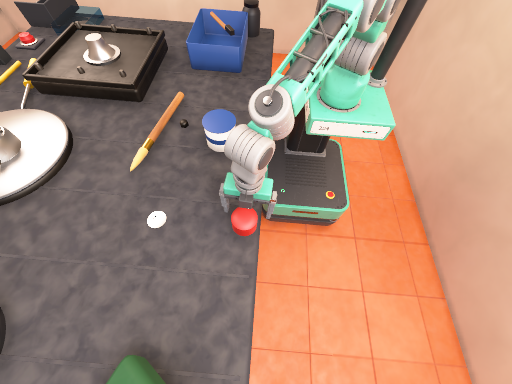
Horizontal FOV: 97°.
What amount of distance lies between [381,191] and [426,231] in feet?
1.152

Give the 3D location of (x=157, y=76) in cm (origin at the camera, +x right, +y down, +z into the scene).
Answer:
(-41.4, -48.5, 95.9)

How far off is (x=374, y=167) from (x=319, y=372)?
1.317m

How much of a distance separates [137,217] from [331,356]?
109.2 centimetres

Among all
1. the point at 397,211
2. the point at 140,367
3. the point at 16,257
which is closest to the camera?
the point at 140,367

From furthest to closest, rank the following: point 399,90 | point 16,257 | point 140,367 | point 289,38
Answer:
1. point 289,38
2. point 399,90
3. point 16,257
4. point 140,367

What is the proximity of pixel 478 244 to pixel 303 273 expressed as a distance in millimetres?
840

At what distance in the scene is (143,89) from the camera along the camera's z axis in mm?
864

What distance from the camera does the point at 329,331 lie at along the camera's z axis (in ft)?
3.743

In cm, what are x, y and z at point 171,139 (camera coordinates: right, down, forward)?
(-29.2, -18.1, 78.8)

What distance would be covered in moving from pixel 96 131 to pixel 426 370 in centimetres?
174.2

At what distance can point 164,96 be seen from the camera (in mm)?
898

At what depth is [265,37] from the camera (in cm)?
114.8

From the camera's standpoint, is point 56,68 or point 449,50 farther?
point 449,50

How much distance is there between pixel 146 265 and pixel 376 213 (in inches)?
54.89

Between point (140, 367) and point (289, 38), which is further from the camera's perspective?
point (289, 38)

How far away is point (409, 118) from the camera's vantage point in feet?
5.500

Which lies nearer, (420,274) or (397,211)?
(420,274)

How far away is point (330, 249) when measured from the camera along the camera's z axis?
4.431ft

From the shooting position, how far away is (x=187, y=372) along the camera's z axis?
0.472 meters

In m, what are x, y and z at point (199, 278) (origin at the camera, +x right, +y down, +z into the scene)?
(-0.140, 0.214, 0.566)

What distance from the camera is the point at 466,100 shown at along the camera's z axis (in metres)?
1.215

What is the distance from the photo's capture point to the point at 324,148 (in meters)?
1.337
